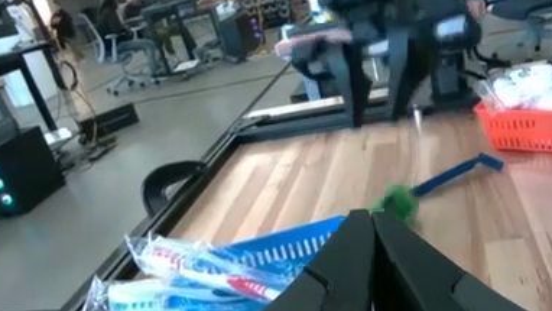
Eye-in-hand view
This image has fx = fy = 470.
Prompt: How far back from the lens is point (221, 29)?
[a] 5.039 m
[b] 10.844 m
Response: a

Prompt: Point (275, 168) or point (223, 297): which one is nearer the camera?
[a] point (223, 297)
[b] point (275, 168)
Response: a

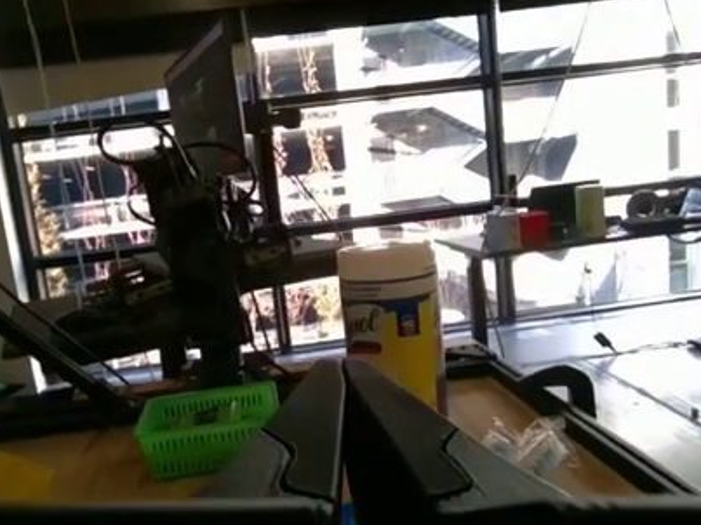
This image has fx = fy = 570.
Prompt: How far back from the lens is point (573, 82)?
[a] 5.599 m
[b] 8.243 m
[c] 3.803 m
[d] 12.137 m
Response: c

Prompt: Point (13, 54) or point (480, 23): which one is nearer the camera?
[a] point (13, 54)
[b] point (480, 23)
Response: a

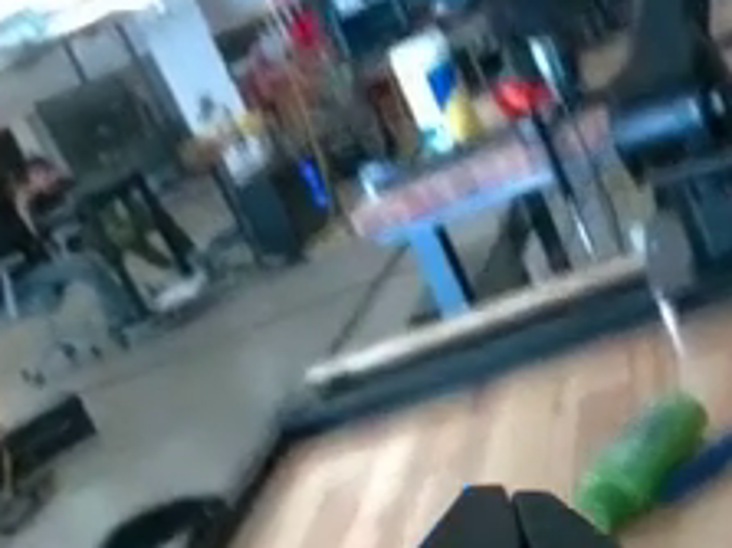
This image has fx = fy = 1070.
Prompt: How far back from the lens is point (103, 149)?
[a] 5.000 m
[b] 10.016 m
Response: a

Prompt: Point (195, 175) or point (461, 214): which one is nearer the camera?
[a] point (195, 175)
[b] point (461, 214)
Response: b

